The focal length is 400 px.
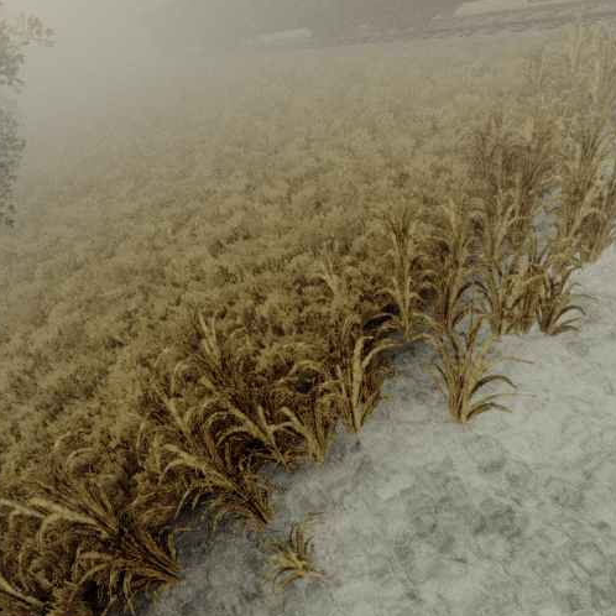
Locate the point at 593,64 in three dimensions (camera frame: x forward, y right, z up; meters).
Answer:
(9.48, 6.63, 5.70)

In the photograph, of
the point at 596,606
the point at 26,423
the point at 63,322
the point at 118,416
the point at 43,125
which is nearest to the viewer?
the point at 596,606

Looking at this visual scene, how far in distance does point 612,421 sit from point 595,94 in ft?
21.6

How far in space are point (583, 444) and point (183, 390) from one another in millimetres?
4605

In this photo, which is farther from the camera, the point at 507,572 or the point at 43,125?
the point at 43,125

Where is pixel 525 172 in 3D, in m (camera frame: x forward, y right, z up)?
(5.58, 2.97, 1.88)

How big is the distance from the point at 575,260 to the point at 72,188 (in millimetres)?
16649

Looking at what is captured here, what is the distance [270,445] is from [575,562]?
2941mm

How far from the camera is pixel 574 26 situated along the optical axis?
11752mm

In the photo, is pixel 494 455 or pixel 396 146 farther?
pixel 396 146

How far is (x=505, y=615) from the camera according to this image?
3593 mm

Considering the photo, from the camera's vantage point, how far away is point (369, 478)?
4568 mm

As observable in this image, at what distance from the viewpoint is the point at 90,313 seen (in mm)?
7531

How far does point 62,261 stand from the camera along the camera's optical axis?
9.87m

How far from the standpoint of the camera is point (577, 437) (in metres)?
4.46

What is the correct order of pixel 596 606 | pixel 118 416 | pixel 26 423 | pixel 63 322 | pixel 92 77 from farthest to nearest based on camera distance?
pixel 92 77 > pixel 63 322 > pixel 26 423 > pixel 118 416 > pixel 596 606

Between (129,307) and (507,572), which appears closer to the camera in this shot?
(507,572)

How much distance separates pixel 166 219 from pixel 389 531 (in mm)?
8723

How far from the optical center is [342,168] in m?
9.74

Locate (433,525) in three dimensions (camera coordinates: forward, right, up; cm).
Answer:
(415, 125, -217)

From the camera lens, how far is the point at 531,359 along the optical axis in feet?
17.0

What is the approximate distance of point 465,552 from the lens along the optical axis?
3946 millimetres
